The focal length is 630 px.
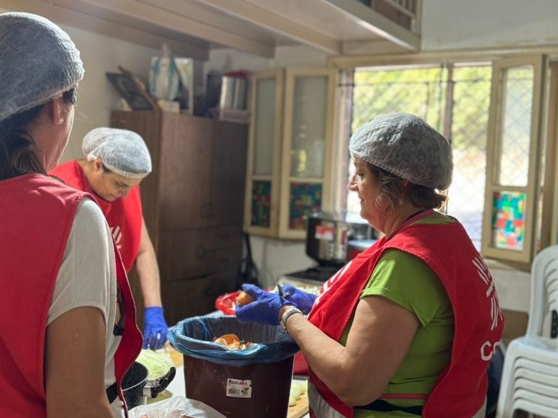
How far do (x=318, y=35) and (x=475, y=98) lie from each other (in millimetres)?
1053

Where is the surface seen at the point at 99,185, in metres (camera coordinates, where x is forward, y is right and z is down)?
(2.50, -0.73, -0.10)

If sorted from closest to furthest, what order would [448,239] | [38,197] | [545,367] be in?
[38,197], [448,239], [545,367]

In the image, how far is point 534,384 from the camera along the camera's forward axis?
3.05 m

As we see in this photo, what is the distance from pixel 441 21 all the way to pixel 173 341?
10.2ft

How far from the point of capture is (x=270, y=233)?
4.55 metres

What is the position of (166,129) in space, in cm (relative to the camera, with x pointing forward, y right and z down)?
(372, -67, -48)

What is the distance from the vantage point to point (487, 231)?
3792 mm

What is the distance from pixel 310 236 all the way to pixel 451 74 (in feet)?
4.42

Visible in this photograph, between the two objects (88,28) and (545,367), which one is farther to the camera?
(88,28)

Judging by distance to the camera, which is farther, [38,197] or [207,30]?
[207,30]

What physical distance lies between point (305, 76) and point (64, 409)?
3.73 metres

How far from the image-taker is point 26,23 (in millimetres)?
931

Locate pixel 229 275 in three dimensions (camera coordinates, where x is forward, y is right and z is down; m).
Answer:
(4.50, -0.36, 0.48)

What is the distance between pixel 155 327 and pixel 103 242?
5.23 ft

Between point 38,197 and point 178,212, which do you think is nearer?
point 38,197

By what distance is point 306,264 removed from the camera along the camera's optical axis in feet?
14.8

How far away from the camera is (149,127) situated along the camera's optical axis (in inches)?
146

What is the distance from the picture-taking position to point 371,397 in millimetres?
1346

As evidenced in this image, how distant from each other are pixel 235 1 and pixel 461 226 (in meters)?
1.80

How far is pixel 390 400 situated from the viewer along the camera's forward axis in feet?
4.59

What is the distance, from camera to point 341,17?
3.40 m

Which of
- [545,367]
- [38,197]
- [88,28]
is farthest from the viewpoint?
[88,28]
